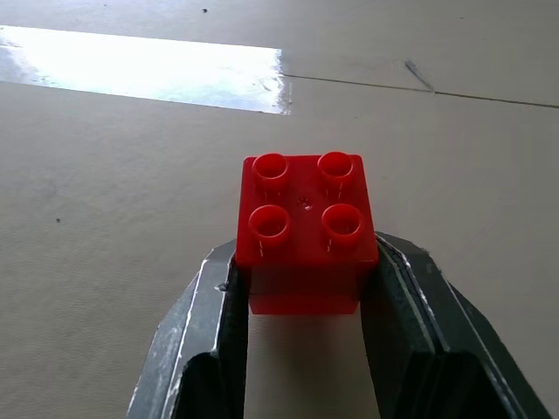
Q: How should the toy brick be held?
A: Grip it by two opposite flat sides, keeping it level and using only moderate force.
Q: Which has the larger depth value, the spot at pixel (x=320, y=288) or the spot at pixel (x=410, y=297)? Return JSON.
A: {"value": "spot at pixel (x=320, y=288)"}
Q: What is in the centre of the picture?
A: It is a plastic toy building brick with four round hollow studs on top.
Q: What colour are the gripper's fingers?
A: The gripper's fingers are black or dark grey.
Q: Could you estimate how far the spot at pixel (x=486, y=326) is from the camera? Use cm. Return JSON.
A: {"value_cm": 6.0}
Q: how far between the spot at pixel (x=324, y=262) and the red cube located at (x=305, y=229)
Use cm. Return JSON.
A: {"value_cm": 0.9}
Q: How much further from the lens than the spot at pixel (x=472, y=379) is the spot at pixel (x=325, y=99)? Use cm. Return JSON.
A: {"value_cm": 10.5}
